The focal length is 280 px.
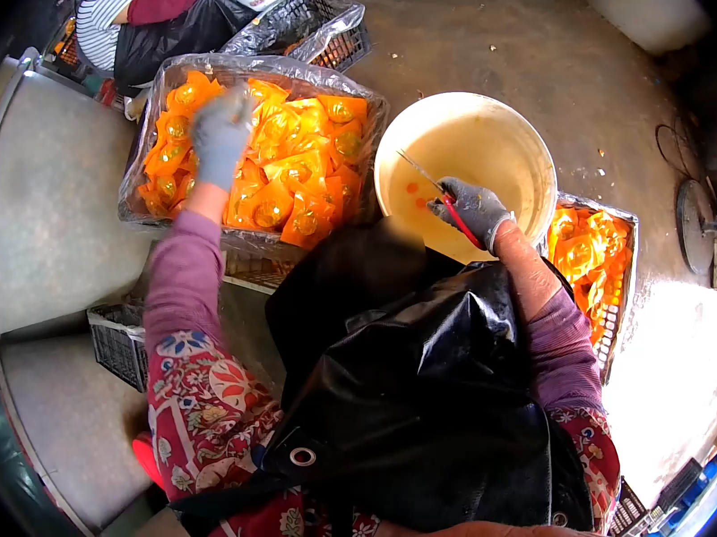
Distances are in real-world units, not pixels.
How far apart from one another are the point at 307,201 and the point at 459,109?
0.306 meters

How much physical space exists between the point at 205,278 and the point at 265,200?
0.715 ft

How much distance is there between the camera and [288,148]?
0.444m

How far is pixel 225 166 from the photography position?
11.97 inches

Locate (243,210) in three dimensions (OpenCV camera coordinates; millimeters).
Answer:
(-203, -103, 453)

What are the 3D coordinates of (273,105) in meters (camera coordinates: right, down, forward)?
(-0.152, -0.289, 0.414)

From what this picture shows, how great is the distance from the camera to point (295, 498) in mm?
119

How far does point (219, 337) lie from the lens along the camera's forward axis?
0.261 meters

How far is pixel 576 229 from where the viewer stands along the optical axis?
19.45 inches

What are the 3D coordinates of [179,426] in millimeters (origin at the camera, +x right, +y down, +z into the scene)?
(-118, 103, 130)

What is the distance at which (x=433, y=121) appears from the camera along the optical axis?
1.250ft

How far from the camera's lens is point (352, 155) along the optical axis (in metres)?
0.513

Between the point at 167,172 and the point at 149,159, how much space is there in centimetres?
7.1

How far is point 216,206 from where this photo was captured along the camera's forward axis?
30.7 cm

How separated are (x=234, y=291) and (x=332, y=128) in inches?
24.67

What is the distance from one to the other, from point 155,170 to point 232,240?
0.655ft

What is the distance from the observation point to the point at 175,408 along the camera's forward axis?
0.142 meters
